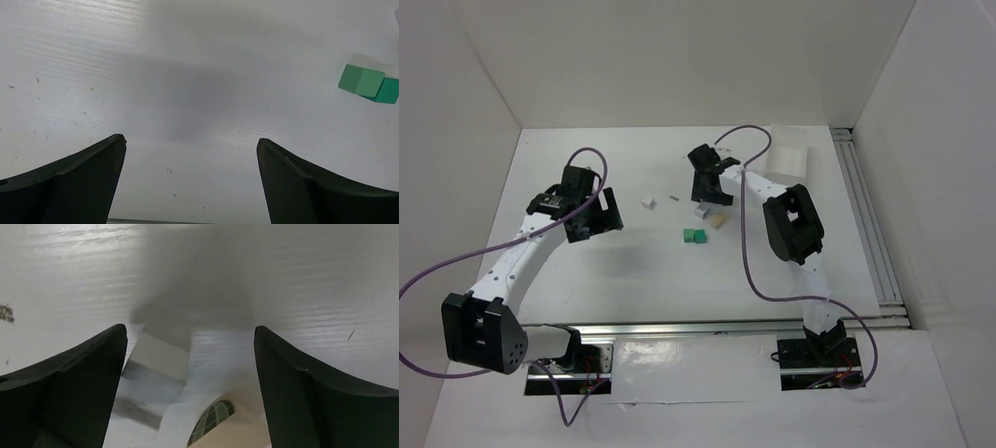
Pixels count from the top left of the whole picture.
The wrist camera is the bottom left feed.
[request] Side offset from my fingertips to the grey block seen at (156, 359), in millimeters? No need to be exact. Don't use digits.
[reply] Left: seventeen millimetres
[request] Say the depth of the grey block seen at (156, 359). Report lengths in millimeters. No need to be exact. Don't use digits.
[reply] One hundred fifty millimetres
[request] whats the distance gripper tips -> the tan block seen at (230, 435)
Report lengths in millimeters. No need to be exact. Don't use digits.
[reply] Sixty-two millimetres
